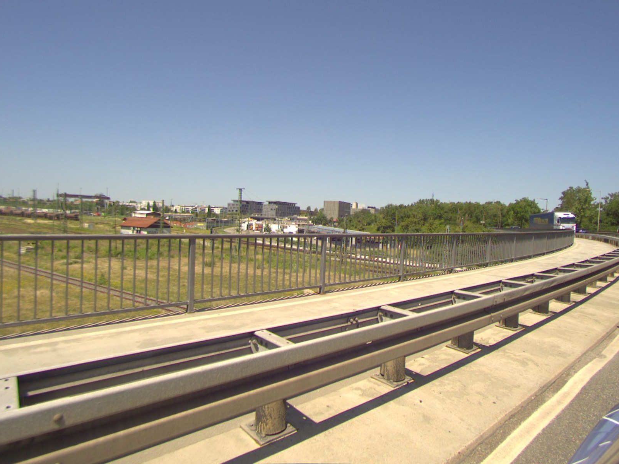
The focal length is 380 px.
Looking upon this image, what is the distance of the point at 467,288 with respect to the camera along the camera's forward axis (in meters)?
7.64

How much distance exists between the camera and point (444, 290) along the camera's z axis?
288 inches

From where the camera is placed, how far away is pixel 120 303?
38421mm

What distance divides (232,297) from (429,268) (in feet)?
118

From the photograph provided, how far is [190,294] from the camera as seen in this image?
143 feet

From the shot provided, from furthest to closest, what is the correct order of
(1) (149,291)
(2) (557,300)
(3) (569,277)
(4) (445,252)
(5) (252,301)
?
(1) (149,291)
(5) (252,301)
(4) (445,252)
(2) (557,300)
(3) (569,277)

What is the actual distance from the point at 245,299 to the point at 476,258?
112 ft

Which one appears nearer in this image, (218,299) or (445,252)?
(445,252)

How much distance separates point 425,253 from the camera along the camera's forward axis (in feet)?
28.5

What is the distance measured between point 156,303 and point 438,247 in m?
37.4

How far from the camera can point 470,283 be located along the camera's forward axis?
322 inches

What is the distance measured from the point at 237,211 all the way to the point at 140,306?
40.3m

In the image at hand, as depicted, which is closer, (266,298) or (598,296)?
(598,296)

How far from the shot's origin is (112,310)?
1396 inches

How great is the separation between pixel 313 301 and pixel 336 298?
335cm

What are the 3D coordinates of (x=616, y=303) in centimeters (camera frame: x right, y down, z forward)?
(565, 126, 712)

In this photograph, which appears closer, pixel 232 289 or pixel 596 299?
pixel 596 299

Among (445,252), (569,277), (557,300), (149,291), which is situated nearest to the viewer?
(569,277)

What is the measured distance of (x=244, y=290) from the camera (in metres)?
47.4

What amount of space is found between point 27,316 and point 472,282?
36.9m

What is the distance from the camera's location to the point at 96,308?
117 ft

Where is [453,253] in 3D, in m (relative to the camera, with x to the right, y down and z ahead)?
(3.63, 0.52, 9.71)

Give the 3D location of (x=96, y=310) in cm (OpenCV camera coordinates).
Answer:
(-1957, 692, 3528)
